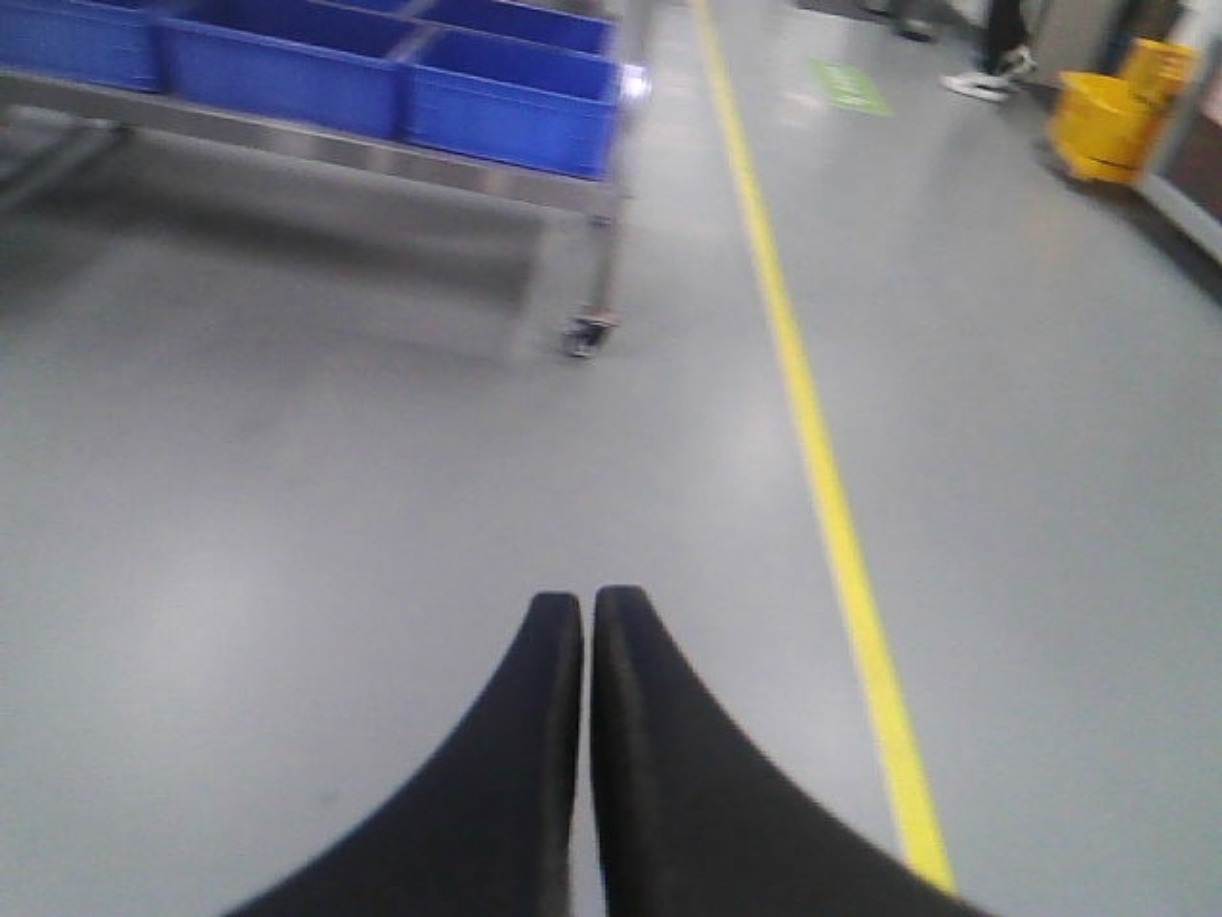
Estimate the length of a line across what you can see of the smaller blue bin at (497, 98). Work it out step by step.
True size ≈ 41.1 cm
Endpoints: (411, 82), (615, 122)
Size in the image = √((615 - 411)² + (122 - 82)²) = 208 px
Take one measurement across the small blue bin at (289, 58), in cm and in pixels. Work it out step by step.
True size ≈ 46.7 cm
Endpoints: (164, 34), (402, 81)
Size in the image = √((402 - 164)² + (81 - 34)²) = 243 px
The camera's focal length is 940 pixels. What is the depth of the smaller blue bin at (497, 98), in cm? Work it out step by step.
Distance = focal length · true size / size in the image = 940 · 41.1 / 208 = 185.7 cm
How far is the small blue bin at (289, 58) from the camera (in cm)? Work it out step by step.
Distance = focal length · true size / size in the image = 940 · 46.7 / 243 = 180.7 cm
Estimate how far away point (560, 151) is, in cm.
190.1
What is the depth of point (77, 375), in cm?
175.9
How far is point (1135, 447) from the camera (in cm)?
216.4
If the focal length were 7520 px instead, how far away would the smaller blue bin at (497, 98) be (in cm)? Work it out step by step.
Distance = focal length · true size / size in the image = 7520 · 41.1 / 208 = 1485.9 cm
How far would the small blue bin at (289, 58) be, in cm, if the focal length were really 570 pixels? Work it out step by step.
Distance = focal length · true size / size in the image = 570 · 46.7 / 243 = 109.5 cm
